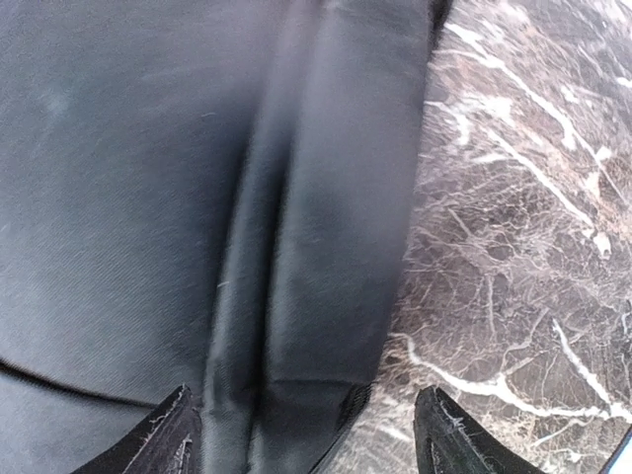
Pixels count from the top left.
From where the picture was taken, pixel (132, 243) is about 0.152m away.
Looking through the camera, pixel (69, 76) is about 0.154m away.
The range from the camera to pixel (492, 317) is 0.153m.
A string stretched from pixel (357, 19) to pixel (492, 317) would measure 0.169m.
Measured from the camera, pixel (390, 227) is 0.157m away.
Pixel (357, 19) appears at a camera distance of 0.149m.
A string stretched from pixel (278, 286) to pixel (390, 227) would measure 0.059m.
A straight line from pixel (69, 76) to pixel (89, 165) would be 0.064m long.
